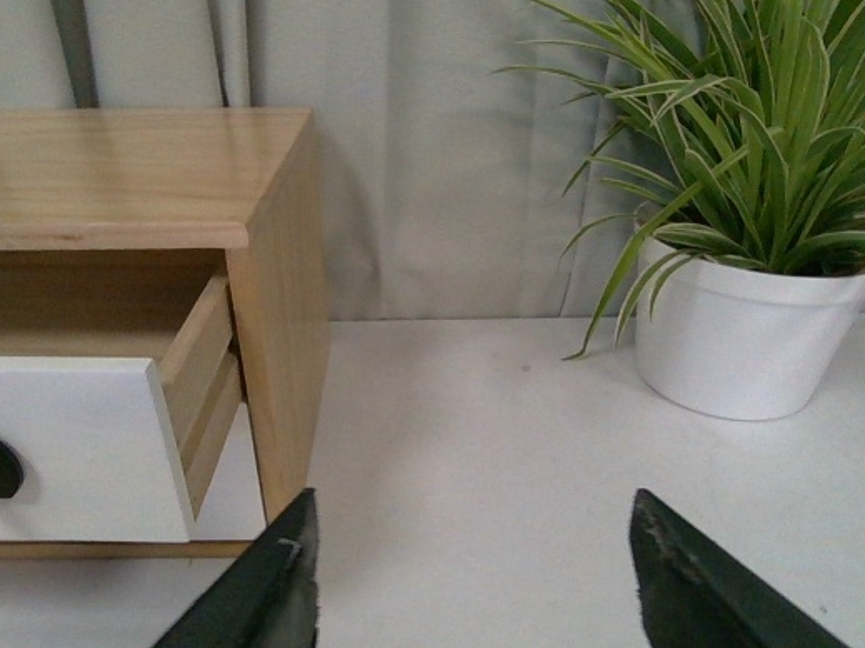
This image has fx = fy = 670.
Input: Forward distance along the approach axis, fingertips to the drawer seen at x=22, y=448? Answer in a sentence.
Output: Along where the gripper points, the separation between its tips and the drawer seen at x=22, y=448 is 9.9cm.
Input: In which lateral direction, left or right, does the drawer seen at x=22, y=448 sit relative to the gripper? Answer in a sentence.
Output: To bring the tool in line with the drawer seen at x=22, y=448, nudge it left.
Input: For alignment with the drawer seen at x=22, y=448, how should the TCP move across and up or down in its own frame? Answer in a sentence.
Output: In the gripper frame, pointing the fingers straight at the drawer seen at x=22, y=448 calls for a shift of 13.7cm left and 6.8cm down.
